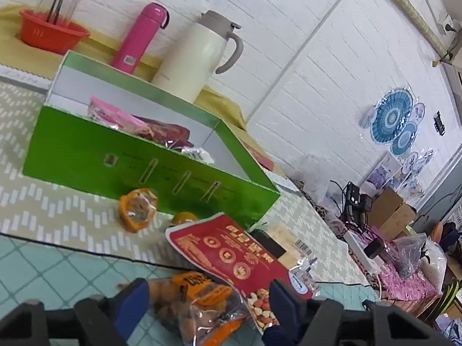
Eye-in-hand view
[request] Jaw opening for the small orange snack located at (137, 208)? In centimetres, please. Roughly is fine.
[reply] About 4 centimetres
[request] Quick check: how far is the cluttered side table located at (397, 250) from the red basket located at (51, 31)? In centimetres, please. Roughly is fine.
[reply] About 161 centimetres
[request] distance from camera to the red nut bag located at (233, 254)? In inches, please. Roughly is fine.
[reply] About 10 inches
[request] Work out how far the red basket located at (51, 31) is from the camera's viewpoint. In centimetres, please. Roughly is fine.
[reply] About 45 centimetres
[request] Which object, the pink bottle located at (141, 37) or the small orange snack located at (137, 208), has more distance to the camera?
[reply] The pink bottle
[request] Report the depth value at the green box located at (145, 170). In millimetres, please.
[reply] About 263 millimetres
